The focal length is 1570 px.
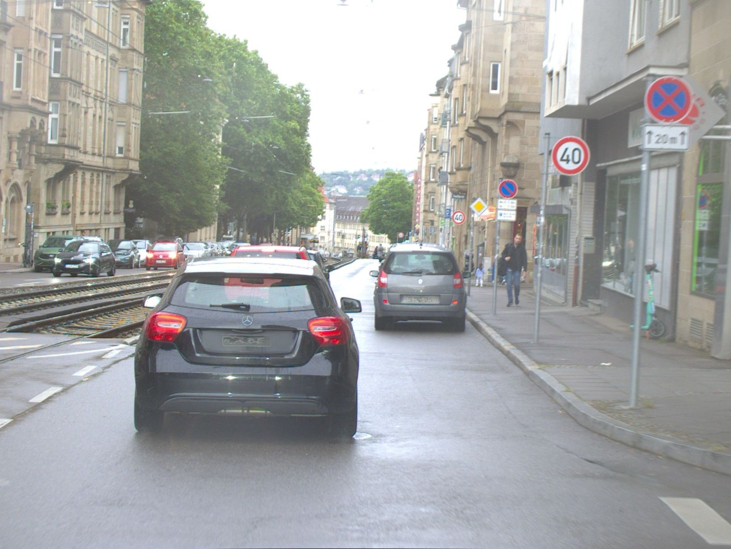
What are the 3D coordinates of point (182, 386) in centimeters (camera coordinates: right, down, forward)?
(-135, 82, 1159)

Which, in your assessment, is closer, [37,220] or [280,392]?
[280,392]

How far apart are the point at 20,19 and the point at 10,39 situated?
6.76 ft

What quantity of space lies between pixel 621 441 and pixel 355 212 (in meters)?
2.84

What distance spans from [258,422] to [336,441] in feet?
2.07

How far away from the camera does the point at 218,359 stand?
459 inches

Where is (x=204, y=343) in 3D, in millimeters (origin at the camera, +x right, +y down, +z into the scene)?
(-1187, 504, 11546)

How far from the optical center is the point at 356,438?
1188 cm

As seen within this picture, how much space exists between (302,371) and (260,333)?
425 mm

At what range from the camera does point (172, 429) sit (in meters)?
12.2

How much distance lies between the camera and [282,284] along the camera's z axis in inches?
463

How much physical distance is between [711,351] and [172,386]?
44.5ft

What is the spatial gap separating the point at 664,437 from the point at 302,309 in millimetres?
3030

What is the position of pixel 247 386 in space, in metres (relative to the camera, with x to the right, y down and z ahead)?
(-0.87, 0.82, 11.54)

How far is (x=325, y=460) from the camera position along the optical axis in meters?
11.3

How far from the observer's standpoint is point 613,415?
46.2 ft

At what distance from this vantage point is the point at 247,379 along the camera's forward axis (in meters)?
11.5

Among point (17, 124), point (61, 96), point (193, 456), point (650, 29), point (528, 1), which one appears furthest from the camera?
point (61, 96)

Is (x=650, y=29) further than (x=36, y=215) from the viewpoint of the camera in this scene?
No

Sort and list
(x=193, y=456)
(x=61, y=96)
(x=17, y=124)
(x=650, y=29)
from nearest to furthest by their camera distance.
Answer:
(x=193, y=456) < (x=650, y=29) < (x=17, y=124) < (x=61, y=96)

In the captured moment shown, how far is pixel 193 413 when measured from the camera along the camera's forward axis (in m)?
11.5

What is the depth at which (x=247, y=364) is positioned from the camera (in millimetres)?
11616
